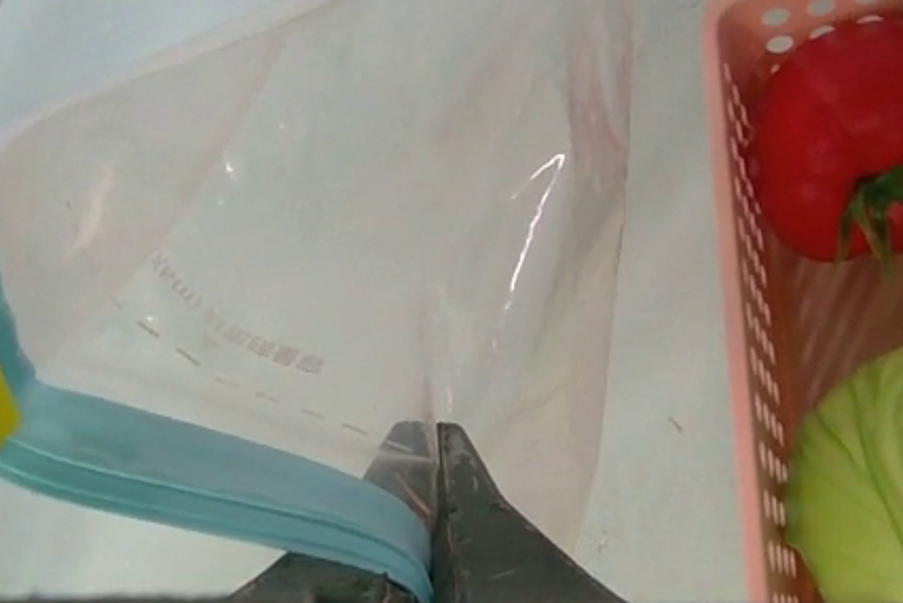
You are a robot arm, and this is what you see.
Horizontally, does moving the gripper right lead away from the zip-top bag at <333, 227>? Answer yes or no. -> Yes
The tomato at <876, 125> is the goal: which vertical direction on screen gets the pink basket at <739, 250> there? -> up
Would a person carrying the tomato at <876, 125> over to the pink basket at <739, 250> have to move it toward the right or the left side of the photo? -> left
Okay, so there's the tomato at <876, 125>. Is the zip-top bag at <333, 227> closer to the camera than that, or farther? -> farther
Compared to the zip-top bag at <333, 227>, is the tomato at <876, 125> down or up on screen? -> up
